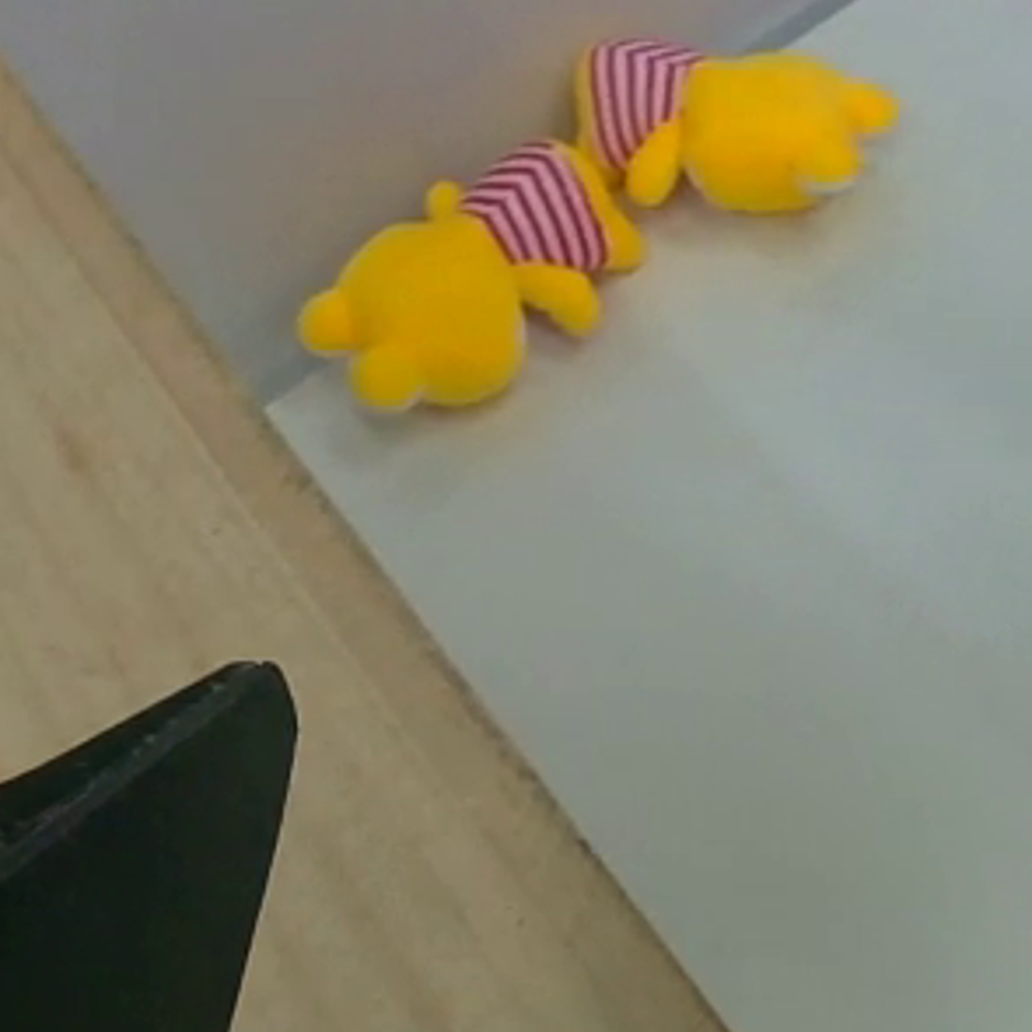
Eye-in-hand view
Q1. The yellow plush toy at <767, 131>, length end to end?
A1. Taking its longest dimension, the yellow plush toy at <767, 131> measures about 6.9 inches.

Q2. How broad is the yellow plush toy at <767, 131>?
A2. Width-wise, the yellow plush toy at <767, 131> comes in at 3.6 inches.

